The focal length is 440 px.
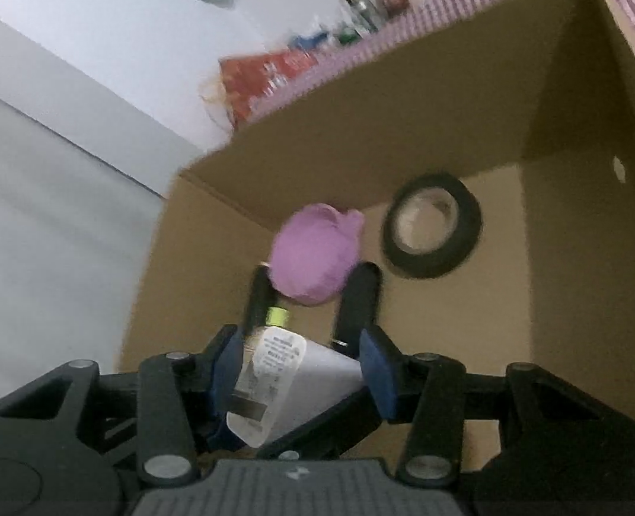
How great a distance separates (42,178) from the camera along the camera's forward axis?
1068 millimetres

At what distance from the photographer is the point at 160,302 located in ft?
1.003

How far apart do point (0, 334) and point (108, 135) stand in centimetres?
62.6

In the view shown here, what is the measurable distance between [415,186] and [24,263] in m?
1.142

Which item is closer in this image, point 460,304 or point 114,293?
point 460,304

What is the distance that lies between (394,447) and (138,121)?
1.032 m

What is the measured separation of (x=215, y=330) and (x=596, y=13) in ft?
1.070

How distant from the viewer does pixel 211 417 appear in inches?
3.72

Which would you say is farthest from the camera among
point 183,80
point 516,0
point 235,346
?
point 183,80

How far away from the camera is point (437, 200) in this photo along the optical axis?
0.278 metres

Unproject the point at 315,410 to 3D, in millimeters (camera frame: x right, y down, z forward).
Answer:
(0, 48, 133)

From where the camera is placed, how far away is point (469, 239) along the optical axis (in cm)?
25.4

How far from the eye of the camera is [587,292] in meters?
0.200

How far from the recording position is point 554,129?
0.215 meters

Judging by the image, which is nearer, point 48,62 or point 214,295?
point 214,295

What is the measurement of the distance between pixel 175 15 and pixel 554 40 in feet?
4.165

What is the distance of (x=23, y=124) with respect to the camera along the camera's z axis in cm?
101.3

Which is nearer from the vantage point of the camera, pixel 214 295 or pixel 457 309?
pixel 457 309

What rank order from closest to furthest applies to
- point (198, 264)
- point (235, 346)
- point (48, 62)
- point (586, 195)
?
point (235, 346) < point (586, 195) < point (198, 264) < point (48, 62)

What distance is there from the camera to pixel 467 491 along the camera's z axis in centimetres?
5.6

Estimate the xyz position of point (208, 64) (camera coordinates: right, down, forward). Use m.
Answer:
(-0.317, -0.569, 1.195)

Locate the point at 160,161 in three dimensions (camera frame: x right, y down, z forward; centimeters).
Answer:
(-43.6, -26.8, 115.9)

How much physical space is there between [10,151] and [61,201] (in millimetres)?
218
